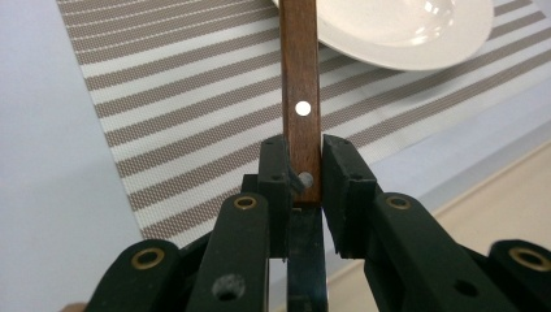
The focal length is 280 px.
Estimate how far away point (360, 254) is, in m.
0.08
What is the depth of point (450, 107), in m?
0.24
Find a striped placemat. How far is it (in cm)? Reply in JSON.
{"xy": [178, 57], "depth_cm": 21.2}
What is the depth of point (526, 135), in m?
0.24
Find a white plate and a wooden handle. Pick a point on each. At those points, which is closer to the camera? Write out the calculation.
White plate: at (406, 35), depth: about 24.6 cm
Wooden handle: at (307, 154), depth: about 9.7 cm
Depths: 9.7 < 24.6
Closer to the camera: wooden handle
